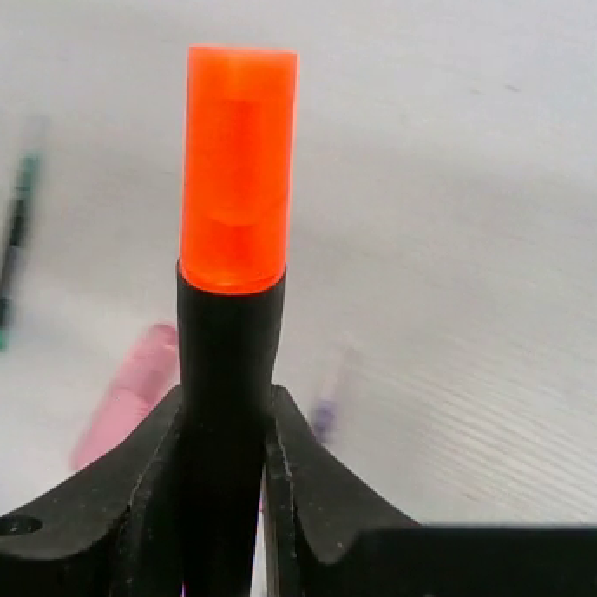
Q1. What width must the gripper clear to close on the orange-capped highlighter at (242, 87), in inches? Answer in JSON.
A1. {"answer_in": 0.6}

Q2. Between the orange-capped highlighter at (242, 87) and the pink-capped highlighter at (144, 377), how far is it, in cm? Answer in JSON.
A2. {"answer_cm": 25.9}

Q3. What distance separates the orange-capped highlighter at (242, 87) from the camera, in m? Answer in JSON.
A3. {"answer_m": 0.086}

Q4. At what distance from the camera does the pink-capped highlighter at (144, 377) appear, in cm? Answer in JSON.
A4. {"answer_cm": 33.3}

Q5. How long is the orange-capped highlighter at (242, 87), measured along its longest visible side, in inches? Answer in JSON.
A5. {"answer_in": 1.3}

